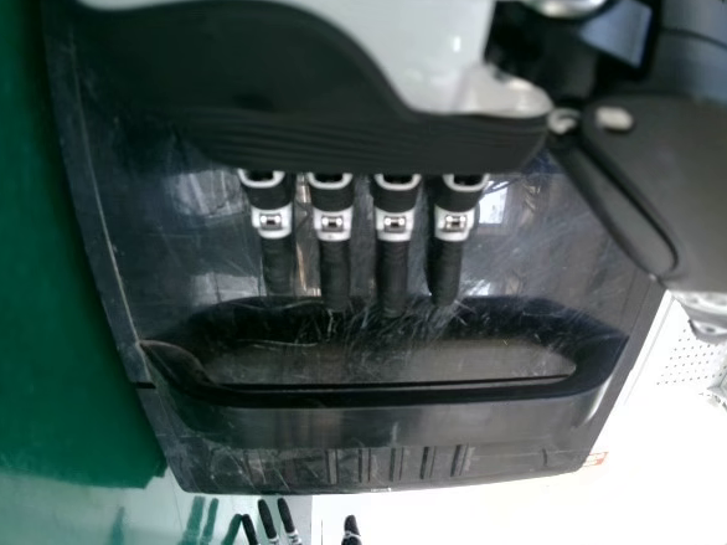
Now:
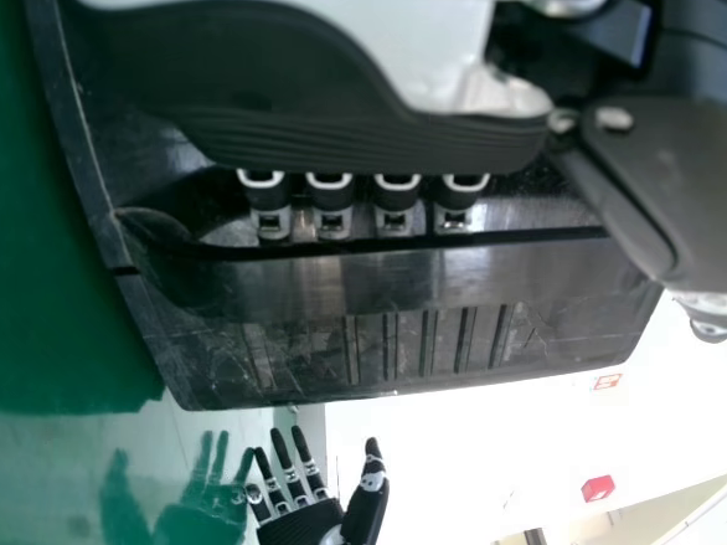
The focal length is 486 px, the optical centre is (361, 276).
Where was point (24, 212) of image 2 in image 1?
[62, 333]
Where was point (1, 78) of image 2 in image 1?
[46, 224]
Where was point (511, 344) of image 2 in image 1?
[470, 458]
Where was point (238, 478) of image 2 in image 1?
[226, 543]
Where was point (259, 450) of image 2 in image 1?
[247, 517]
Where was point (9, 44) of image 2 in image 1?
[51, 192]
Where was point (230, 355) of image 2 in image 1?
[228, 455]
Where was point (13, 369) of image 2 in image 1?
[51, 460]
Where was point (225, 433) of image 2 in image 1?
[216, 500]
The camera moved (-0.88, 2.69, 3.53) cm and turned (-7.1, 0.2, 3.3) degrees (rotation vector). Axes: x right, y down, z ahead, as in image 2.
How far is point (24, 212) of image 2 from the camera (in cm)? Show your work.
In image 1: (62, 333)
Lens distortion: too large to triangulate
Depth: about 12.2 cm
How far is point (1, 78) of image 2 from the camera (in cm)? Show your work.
In image 1: (46, 224)
Lens distortion: too large to triangulate
Depth: about 10.7 cm
